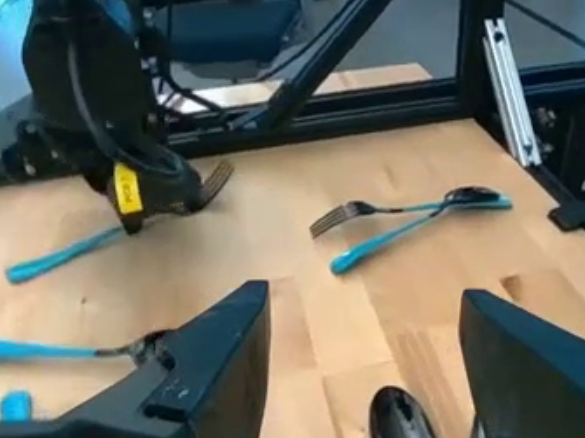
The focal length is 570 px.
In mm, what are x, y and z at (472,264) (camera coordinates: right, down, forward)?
(134, 34, 412)

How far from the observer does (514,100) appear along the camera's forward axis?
0.531 m

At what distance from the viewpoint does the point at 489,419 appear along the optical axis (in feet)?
0.295

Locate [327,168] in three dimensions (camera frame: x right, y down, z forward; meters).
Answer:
(0.034, -0.049, 0.543)

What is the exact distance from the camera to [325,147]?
580 millimetres

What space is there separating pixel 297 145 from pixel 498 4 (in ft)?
0.785

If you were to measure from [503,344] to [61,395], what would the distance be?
32.8 cm

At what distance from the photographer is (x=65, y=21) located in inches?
11.43

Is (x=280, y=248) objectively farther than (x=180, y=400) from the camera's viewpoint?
Yes

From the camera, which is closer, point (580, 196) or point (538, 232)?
point (538, 232)

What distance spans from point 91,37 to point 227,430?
0.923 ft

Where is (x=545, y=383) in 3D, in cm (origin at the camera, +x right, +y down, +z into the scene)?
(3.3, 2.1, 7.1)

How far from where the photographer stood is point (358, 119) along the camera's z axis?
0.590 metres

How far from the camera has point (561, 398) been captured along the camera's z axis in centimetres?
6.7

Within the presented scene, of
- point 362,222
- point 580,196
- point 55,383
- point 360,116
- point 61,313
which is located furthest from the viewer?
point 580,196

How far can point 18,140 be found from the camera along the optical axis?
0.366m

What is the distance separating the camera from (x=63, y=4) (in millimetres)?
285

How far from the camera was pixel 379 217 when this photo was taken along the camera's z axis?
47.0 centimetres

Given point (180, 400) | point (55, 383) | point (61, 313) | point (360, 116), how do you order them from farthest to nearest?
point (360, 116)
point (61, 313)
point (55, 383)
point (180, 400)

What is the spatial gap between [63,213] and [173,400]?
0.490m

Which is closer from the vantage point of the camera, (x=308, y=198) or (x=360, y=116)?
(x=308, y=198)

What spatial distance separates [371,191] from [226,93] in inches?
9.81

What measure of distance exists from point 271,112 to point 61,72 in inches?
11.51
